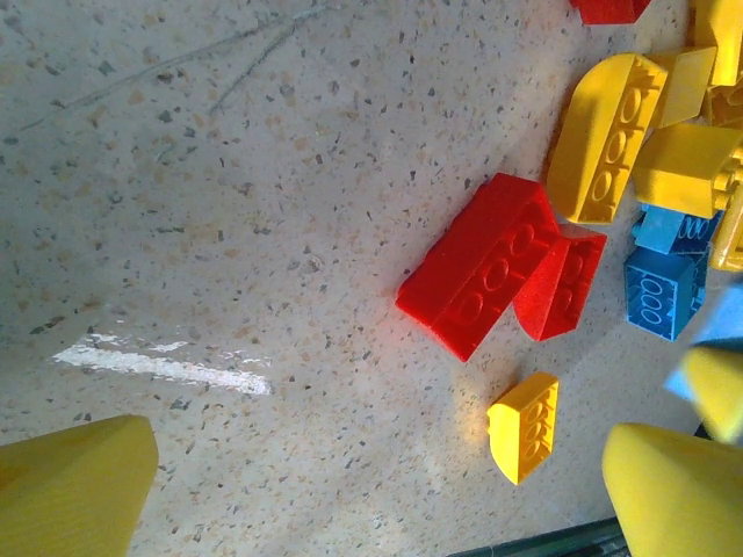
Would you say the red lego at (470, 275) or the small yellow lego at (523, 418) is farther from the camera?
Seen from the camera, of the red lego at (470, 275) and the small yellow lego at (523, 418) the further one is the small yellow lego.

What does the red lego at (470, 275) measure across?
For the red lego at (470, 275), the width is 3.6 cm.

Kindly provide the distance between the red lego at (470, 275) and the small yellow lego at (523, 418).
The red lego at (470, 275) and the small yellow lego at (523, 418) sit about 11.0 cm from each other.

